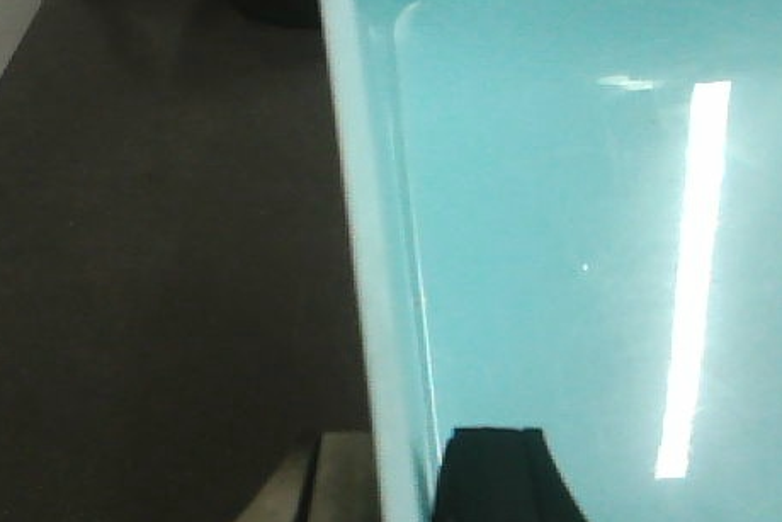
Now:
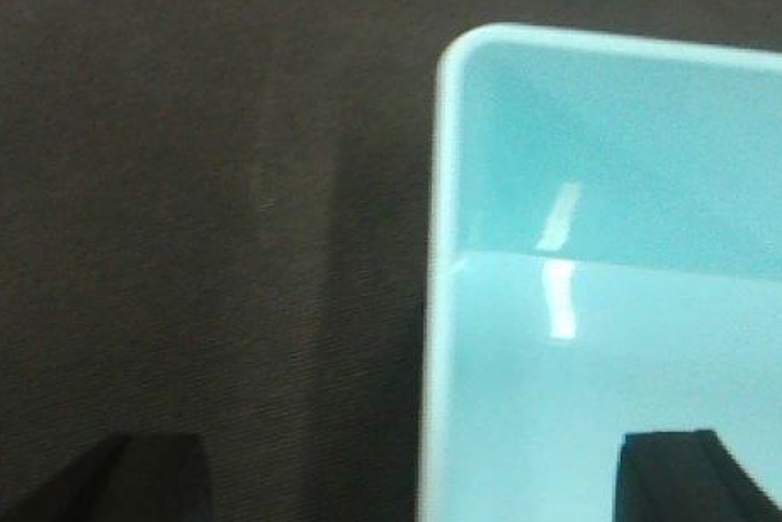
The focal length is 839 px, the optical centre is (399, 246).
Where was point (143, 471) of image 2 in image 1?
on the gripper
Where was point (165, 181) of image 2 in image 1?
[335, 329]
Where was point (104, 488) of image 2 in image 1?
on the gripper
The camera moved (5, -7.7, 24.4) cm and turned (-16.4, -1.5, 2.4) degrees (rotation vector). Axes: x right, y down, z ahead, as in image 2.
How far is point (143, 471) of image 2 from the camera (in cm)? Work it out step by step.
In image 1: it moves with the camera, so can't triangulate
Depth: about 9.8 cm
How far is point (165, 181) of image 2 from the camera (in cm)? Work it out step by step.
In image 1: (335, 329)
Lens distortion: small
Corrected for the turn = (335, 329) rotated by (16.4, 1.5, -2.4) degrees = (355, 89)
Disparity in x = 355 - 165 = 190 px
Pixels from centre = 355 - 399 = -44 px
Depth = (focal length * move right - pixels from centre * move ahead) / disparity = (839 * 5 - (-44) * 24.4) / 190 = (4195 - (-1073.6)) / 190 = 5268.6 / 190 = 27.7 cm
